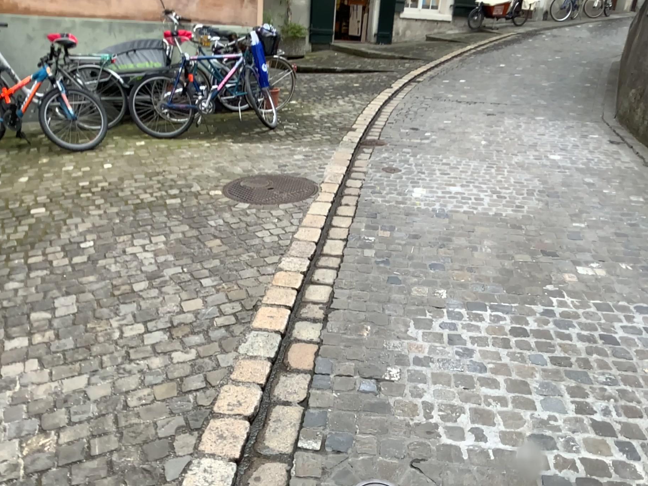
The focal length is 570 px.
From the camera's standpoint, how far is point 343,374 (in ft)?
7.75

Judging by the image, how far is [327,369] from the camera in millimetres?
2395

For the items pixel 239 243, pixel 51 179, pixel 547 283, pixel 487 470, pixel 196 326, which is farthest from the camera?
pixel 51 179

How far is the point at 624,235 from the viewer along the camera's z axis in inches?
151

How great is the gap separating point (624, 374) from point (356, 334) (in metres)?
1.16

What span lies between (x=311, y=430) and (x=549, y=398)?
3.18 ft

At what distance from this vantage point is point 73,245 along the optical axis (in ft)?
11.5

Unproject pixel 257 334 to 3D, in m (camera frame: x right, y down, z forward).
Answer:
(-0.30, 0.41, 2.55)

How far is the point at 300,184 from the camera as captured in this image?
14.8ft

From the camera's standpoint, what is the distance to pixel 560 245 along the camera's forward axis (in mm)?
3655

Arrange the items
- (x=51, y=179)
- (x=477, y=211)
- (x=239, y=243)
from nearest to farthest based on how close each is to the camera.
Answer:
(x=239, y=243) < (x=477, y=211) < (x=51, y=179)

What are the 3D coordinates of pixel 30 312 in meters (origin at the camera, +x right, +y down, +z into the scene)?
(-1.43, 0.34, 2.75)

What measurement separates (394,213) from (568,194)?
1572 mm

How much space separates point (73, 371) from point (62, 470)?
0.57m

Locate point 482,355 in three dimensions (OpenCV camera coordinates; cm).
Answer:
(71, 50, 252)

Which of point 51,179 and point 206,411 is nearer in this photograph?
point 206,411

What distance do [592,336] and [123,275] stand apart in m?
2.42

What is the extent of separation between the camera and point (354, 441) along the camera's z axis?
79.1 inches

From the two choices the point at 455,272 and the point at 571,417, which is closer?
the point at 571,417

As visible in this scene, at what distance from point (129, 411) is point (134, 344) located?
45 cm

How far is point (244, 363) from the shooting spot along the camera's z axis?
234 cm

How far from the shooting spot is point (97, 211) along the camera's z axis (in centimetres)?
408
